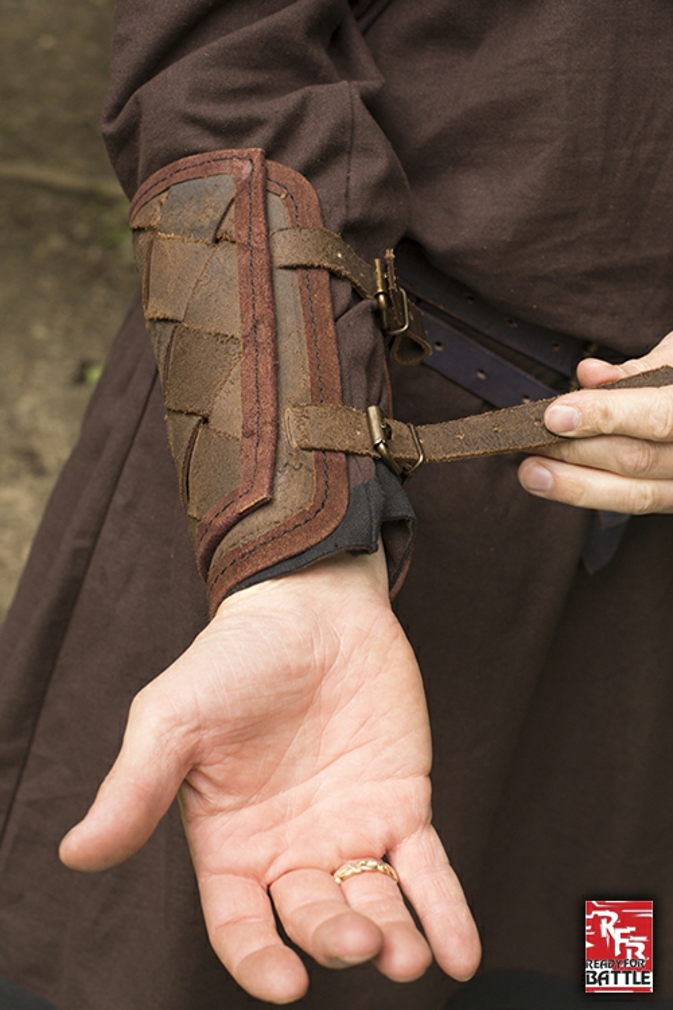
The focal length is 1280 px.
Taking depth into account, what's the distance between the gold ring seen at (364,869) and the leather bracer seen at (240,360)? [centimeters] Approx. 20.3 cm
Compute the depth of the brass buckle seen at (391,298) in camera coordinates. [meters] Approx. 0.548 m
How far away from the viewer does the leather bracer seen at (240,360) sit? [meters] Approx. 0.515 m
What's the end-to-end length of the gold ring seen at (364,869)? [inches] Approx. 0.9 in
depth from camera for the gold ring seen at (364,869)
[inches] Approx. 18.7 in
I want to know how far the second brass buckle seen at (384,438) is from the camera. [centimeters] Approx. 51.7 cm
